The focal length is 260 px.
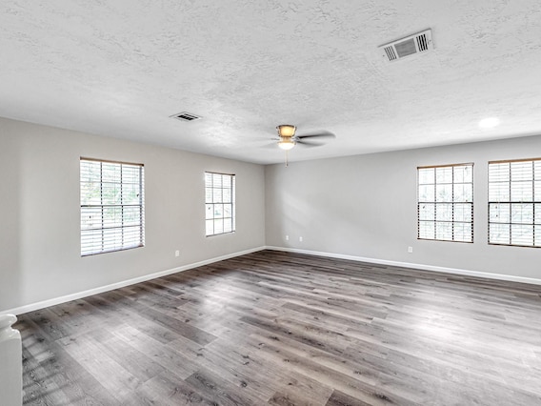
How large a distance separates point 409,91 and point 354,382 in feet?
9.08

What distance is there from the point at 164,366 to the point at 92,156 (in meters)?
3.54

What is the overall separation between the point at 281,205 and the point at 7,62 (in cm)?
614

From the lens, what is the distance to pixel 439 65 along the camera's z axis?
6.71ft

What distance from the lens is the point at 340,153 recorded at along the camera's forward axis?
6.14m

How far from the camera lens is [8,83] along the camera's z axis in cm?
252

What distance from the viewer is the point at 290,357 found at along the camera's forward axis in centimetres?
244

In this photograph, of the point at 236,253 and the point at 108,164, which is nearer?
the point at 108,164

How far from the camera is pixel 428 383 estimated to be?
2.03 meters

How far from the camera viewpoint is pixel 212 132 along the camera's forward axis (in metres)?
4.17

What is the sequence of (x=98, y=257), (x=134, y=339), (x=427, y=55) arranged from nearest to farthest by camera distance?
1. (x=427, y=55)
2. (x=134, y=339)
3. (x=98, y=257)

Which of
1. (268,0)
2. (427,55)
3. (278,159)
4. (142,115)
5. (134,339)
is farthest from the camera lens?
(278,159)

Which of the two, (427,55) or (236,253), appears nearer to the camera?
(427,55)

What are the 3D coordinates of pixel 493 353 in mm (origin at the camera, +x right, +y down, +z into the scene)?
(2179, 1461, 2391)

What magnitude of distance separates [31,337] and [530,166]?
7.74 m

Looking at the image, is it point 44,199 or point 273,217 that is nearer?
point 44,199

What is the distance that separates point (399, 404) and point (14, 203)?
4927 millimetres

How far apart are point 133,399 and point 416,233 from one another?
18.1ft

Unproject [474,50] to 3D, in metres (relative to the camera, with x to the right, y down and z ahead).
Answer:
(1.51, -1.13, 1.82)

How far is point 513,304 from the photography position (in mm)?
3472

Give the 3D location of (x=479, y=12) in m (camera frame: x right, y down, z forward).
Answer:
(1.24, -1.12, 1.45)

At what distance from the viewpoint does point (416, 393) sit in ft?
6.33

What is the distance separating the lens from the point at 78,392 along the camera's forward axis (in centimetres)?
211
